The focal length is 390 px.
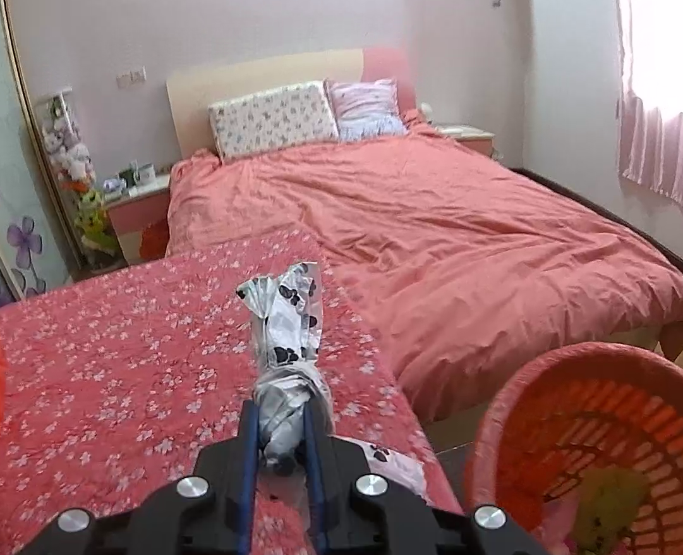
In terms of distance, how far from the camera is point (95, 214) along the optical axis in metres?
1.940

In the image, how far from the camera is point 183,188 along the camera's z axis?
1689 mm

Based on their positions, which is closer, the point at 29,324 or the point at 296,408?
the point at 296,408

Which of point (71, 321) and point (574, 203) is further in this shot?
point (574, 203)

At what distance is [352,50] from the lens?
2.141m

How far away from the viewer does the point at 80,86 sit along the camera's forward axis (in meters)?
1.735

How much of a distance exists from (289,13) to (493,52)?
154.5 cm

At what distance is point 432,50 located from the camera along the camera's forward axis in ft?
7.640

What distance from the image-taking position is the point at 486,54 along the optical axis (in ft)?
8.011

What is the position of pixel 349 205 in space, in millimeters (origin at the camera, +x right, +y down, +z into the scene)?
(29, -241, 1294)

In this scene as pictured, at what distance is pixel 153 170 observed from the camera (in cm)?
203.7

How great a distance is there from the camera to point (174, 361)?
0.298 metres

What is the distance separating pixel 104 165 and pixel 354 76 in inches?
64.32

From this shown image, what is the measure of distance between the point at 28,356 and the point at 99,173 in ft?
7.200

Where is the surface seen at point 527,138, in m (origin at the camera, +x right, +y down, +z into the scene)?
(1.562, -1.163, 2.804)

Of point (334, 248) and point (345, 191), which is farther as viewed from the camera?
point (345, 191)

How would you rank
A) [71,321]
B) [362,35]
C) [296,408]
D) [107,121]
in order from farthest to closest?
[362,35] > [107,121] > [71,321] > [296,408]

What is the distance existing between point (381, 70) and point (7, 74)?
228.3 cm

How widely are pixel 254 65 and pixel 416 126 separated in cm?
101.1

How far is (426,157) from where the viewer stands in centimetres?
174.3

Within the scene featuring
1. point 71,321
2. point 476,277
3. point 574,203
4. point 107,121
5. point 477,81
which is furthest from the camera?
point 477,81

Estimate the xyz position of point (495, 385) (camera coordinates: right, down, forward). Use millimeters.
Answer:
(289, 188, 656)

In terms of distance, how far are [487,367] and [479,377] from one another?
0.022 meters
